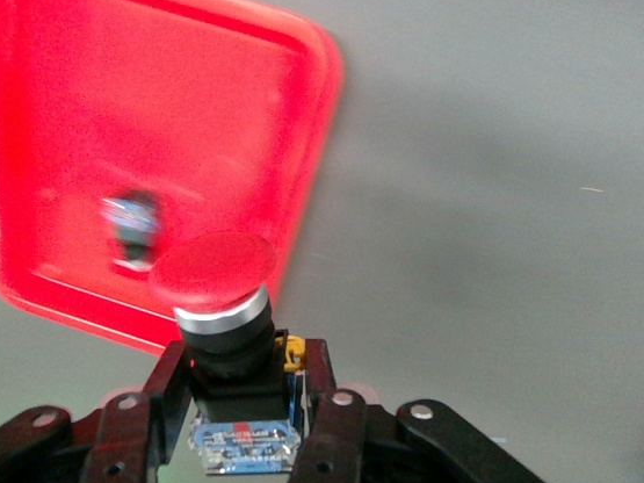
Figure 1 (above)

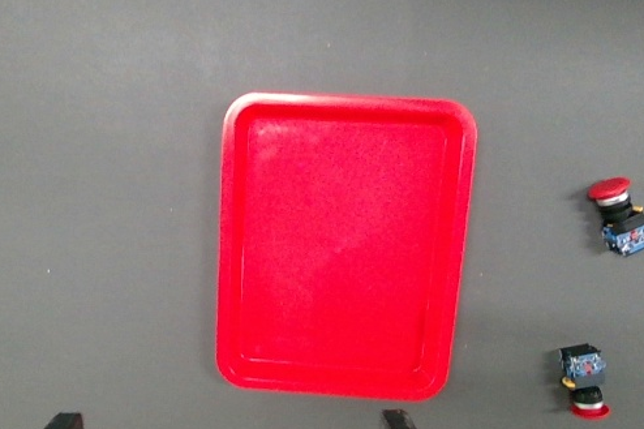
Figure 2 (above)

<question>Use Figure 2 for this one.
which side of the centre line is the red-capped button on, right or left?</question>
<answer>Right</answer>
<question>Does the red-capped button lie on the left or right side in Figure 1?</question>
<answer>Left</answer>
